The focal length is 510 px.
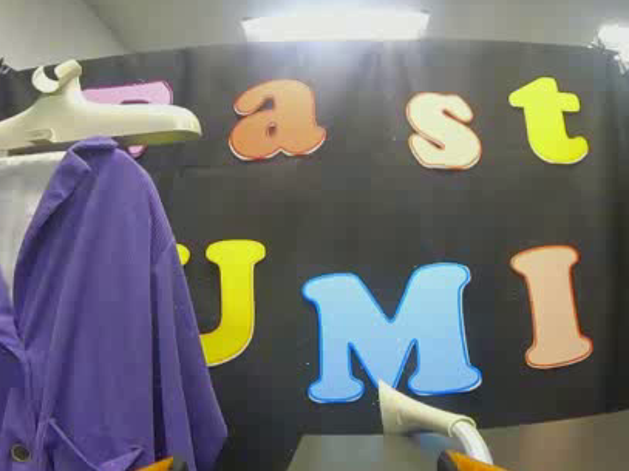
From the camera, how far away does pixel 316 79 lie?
1.175 metres

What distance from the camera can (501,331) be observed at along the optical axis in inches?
39.02

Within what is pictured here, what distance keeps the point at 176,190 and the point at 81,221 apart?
2.026 ft

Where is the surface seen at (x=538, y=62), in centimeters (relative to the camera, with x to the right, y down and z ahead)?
(58.3, -52.1, 116.2)

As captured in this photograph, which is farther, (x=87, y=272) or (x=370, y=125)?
(x=370, y=125)

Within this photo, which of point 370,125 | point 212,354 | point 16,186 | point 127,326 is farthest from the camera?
point 370,125

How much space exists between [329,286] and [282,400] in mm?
285

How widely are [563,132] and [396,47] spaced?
48.2cm

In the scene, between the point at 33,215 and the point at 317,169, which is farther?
the point at 317,169

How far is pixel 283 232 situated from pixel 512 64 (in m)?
0.766

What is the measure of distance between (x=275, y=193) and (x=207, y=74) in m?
0.400

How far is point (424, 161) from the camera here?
1.104 m

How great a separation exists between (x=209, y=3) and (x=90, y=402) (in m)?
3.039

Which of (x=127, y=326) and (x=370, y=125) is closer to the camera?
(x=127, y=326)

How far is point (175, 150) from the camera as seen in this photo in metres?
1.117

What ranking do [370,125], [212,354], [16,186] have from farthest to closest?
[370,125]
[212,354]
[16,186]

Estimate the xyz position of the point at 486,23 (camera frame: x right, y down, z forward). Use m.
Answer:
(1.099, -1.564, 2.865)

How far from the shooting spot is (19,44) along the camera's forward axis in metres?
1.996

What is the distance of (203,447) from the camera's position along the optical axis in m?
0.486

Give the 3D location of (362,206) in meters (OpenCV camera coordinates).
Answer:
(0.103, -0.072, 1.079)

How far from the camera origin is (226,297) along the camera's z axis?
1.023 meters

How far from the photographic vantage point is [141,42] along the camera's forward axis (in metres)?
3.208

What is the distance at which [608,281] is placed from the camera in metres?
1.004
